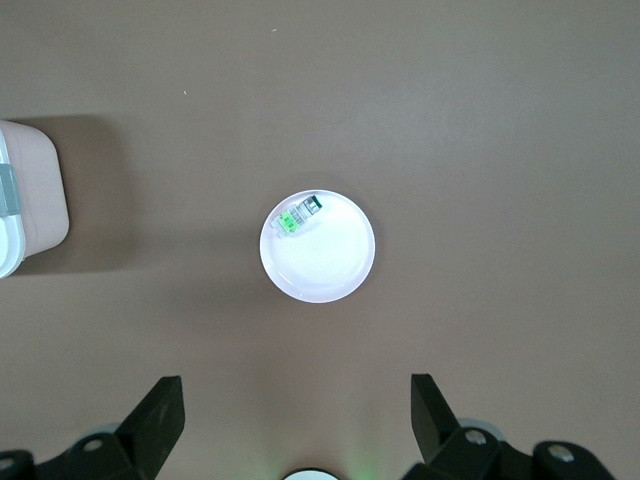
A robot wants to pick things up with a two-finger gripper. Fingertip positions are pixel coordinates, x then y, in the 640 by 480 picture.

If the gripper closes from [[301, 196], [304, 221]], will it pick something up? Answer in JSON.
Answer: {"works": false, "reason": "too_narrow"}

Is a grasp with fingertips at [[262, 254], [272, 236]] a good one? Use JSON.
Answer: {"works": false, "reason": "too_narrow"}

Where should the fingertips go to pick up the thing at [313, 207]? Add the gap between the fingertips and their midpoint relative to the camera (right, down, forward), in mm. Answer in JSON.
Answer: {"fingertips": [[299, 235], [300, 184]], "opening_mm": 82, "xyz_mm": [-36, -50, 621]}

